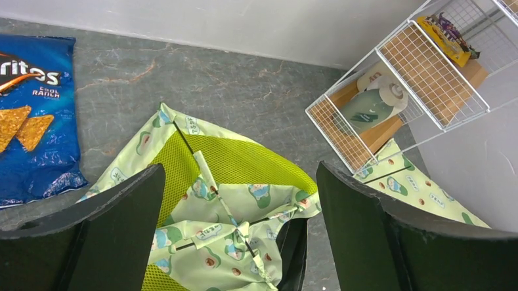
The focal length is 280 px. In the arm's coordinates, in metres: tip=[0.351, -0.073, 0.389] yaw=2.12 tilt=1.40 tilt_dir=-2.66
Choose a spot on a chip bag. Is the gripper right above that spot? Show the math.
Chip bag: pixel (20, 149)
Spot straight below the gripper: (154, 251)
Error right in the image ≈ -0.213 m
Error up in the image ≈ 0.122 m
Image right, in the arm's axes = (cos(yaw), sin(yaw)) = (cos(2.12), sin(2.12)) = (-0.522, 0.853)
Image up, in the arm's axes = (-sin(yaw), cos(yaw)) = (-0.853, -0.522)
Move = error right × image right + error up × image up = -0.213 × (-0.522, 0.853) + 0.122 × (-0.853, -0.522) = (0.007, -0.245) m
Goal = tip + move = (0.351, -0.073) + (0.007, -0.245) = (0.358, -0.318) m
Distance to move = √(0.007² + (-0.245)²) = 0.245 m
Lined up (within 0.02 m)? 0.245 ≥ 0.02, so no
